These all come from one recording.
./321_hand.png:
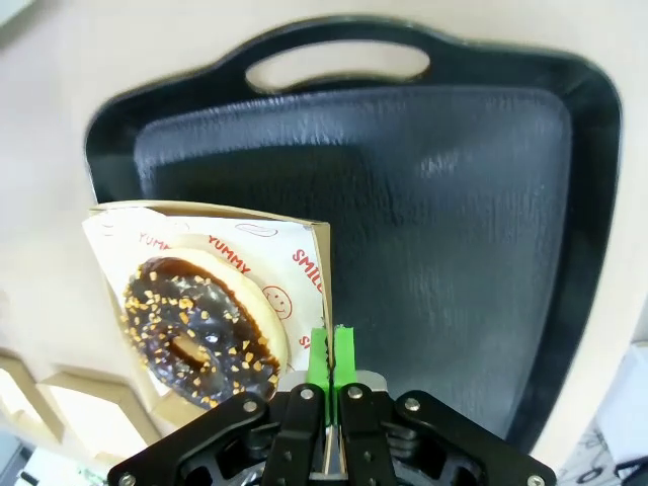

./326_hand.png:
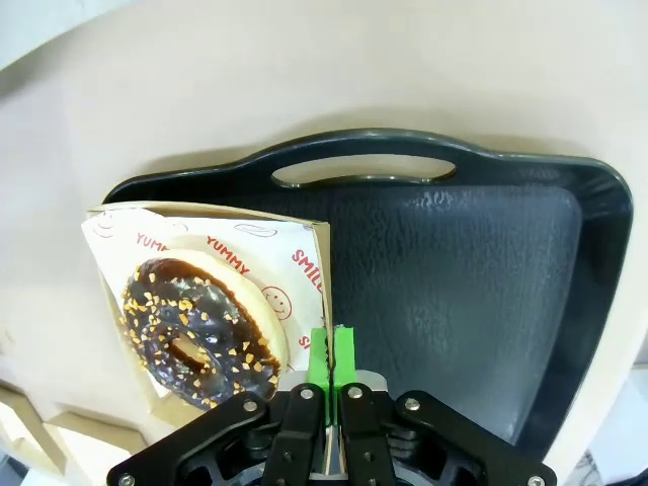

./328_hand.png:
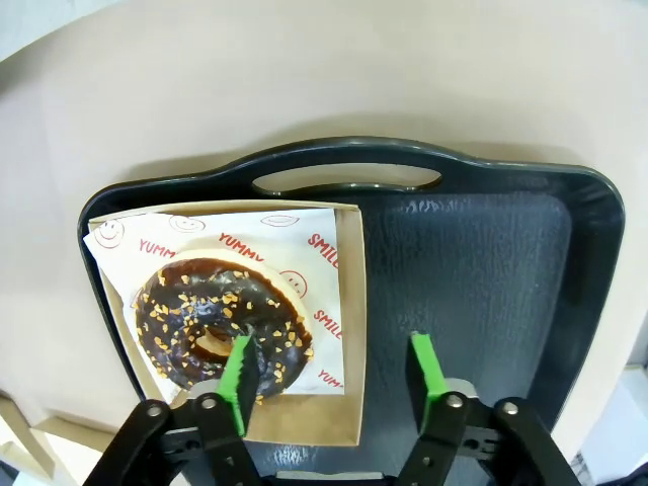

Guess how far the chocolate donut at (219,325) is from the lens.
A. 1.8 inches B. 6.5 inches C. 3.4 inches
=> B. 6.5 inches
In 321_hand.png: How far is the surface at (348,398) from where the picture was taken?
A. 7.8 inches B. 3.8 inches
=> B. 3.8 inches
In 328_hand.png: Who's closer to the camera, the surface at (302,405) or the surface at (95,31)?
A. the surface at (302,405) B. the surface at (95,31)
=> B. the surface at (95,31)
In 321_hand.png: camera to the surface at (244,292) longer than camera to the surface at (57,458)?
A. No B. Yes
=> A. No
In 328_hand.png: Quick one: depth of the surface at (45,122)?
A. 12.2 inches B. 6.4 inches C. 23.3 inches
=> B. 6.4 inches
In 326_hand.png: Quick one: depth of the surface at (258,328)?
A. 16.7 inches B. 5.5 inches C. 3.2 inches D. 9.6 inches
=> B. 5.5 inches
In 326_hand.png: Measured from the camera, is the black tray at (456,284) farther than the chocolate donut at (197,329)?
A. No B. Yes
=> B. Yes
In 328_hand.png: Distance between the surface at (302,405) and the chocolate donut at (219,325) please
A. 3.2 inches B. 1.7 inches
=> A. 3.2 inches
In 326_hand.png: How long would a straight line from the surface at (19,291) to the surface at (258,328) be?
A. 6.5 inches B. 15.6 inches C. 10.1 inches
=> C. 10.1 inches
